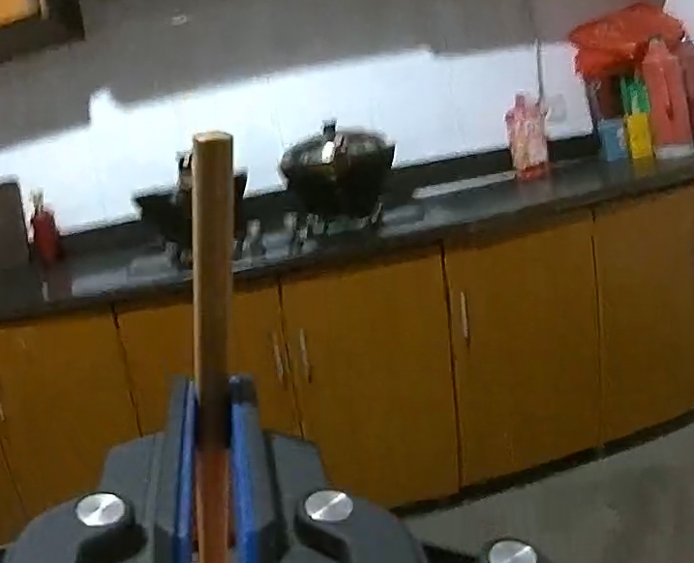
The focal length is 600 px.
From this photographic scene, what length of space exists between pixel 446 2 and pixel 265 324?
1230 millimetres

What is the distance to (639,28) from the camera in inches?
66.16

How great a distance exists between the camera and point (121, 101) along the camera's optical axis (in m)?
1.705

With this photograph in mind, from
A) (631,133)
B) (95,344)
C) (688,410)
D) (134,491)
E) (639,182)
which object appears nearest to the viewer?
(134,491)

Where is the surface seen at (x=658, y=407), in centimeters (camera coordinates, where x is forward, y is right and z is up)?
(155.3, 93.4, -36.9)

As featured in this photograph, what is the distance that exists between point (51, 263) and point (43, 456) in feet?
2.059

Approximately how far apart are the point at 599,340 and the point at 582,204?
35.3 cm

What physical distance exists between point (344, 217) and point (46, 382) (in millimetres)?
855

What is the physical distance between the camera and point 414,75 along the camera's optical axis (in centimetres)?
182.4

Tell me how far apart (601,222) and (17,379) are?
4.870ft

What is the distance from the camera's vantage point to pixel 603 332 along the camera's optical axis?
1461 mm

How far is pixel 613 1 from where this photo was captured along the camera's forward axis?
73.80 inches

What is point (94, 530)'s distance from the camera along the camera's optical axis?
71mm

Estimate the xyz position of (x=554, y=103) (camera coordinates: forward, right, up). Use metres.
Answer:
(1.907, 0.738, 0.590)

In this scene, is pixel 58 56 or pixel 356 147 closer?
pixel 356 147

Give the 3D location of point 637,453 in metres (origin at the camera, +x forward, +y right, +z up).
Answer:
(1.562, 0.880, -0.501)

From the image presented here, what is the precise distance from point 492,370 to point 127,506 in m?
1.424

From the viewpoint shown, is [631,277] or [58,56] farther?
[58,56]

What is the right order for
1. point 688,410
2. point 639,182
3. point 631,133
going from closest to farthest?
point 639,182
point 688,410
point 631,133

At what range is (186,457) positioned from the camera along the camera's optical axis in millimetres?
92

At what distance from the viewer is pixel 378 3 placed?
1765 millimetres

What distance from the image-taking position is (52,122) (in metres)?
1.683

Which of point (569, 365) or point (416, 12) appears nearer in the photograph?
point (569, 365)
